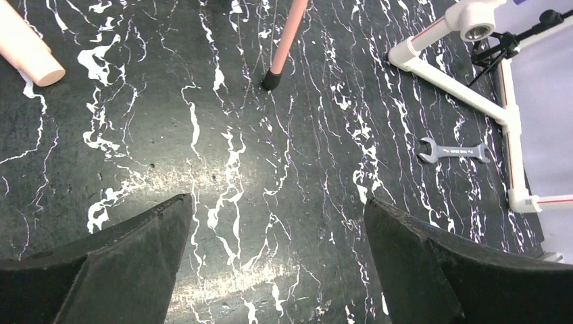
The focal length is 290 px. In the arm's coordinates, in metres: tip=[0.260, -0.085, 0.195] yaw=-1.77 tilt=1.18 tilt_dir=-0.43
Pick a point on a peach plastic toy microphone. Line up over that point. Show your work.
Peach plastic toy microphone: at (24, 50)
Going straight down, the gripper lands at: (193, 218)
Error right in the picture ≈ -0.154 m
Error up in the picture ≈ 0.130 m
Picture right, in the arm's axes = (cos(yaw), sin(yaw)) = (cos(-1.77), sin(-1.77)) = (-0.198, -0.980)
Picture up, in the arm's axes = (-sin(yaw), cos(yaw)) = (0.980, -0.198)
Move = error right × picture right + error up × picture up = -0.154 × (-0.198, -0.980) + 0.130 × (0.980, -0.198) = (0.158, 0.125) m
Goal = tip + move = (0.260, -0.085) + (0.158, 0.125) = (0.418, 0.040) m
Length of the move = √(0.158² + 0.125²) = 0.201 m
Already lined up (within 0.02 m)? 0.201 ≥ 0.02, so no
